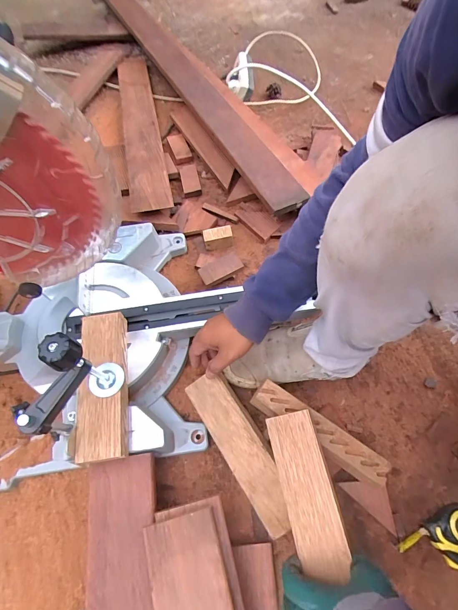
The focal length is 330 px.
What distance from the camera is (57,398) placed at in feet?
1.261

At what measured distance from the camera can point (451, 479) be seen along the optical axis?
20.76 inches

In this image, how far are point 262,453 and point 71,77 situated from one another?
3.626 ft

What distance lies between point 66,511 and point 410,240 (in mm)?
576

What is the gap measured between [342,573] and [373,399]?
282 millimetres

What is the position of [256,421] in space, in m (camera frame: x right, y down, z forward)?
(0.047, 0.198, 0.562)

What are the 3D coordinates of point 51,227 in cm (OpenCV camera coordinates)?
(-17.0, -7.4, 31.5)

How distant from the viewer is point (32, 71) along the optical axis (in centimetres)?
22.3

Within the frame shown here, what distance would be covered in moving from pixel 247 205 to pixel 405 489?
0.615 meters

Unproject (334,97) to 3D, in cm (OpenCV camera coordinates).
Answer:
(31.7, -62.4, 99.2)

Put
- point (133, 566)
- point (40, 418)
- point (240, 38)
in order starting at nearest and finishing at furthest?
point (40, 418)
point (133, 566)
point (240, 38)

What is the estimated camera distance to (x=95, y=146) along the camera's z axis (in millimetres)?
272

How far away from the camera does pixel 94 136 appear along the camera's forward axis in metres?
0.267

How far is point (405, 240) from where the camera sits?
0.209 meters

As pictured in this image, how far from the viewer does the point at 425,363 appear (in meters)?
0.605

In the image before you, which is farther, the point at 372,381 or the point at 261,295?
the point at 372,381

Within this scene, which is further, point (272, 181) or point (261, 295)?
point (272, 181)

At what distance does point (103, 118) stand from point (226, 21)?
68.4 cm

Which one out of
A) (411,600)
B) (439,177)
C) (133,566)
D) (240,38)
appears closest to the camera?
(439,177)

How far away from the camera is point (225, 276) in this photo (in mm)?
657

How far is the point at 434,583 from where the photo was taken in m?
0.470

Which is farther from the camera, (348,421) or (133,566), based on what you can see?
(348,421)

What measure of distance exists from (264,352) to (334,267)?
0.311 m
